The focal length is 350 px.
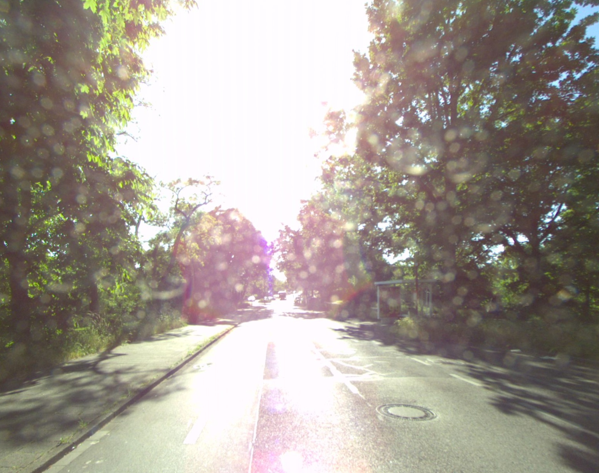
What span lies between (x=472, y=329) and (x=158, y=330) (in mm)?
12899

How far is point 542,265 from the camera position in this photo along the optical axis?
2515 cm

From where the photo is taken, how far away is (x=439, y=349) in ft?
36.6

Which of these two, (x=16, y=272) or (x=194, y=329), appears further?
(x=194, y=329)

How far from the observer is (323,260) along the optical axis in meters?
45.6

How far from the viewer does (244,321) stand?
981 inches

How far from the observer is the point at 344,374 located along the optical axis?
7285 millimetres

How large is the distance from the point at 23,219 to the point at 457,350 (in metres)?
12.6

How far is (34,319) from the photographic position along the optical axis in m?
10.3

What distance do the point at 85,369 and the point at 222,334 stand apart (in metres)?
7.91

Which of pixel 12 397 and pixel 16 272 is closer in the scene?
pixel 12 397

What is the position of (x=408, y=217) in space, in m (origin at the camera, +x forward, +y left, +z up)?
(27.43, -7.90, 1.21)

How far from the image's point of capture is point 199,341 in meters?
12.9

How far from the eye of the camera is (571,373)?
301 inches

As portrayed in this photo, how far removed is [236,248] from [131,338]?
3096 cm

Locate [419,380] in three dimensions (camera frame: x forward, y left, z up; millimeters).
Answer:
(6925, -2409, -2905)

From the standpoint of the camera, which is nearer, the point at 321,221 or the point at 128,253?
the point at 128,253

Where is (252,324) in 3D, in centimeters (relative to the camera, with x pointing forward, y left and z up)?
(2243, 314, -575)

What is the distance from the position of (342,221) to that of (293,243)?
19.3 metres

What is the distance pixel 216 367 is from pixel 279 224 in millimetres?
41701

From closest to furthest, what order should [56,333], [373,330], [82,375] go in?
1. [82,375]
2. [56,333]
3. [373,330]

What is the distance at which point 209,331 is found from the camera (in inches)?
662

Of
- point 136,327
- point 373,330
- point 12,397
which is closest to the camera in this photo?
point 12,397
